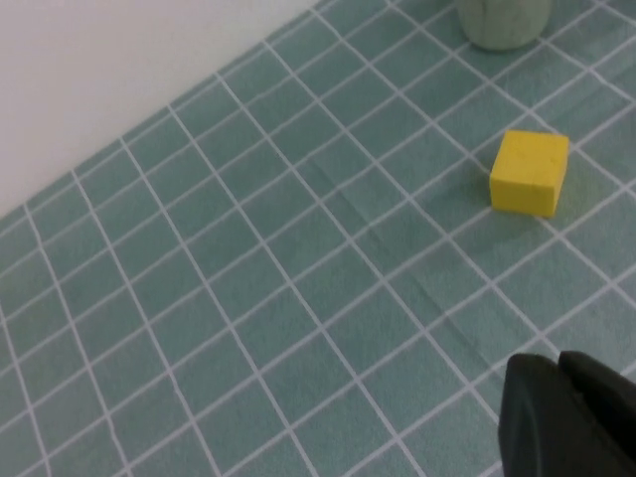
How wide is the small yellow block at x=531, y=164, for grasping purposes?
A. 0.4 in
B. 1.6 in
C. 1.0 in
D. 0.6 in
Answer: B
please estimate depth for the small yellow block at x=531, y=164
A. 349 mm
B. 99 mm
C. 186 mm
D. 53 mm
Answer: A
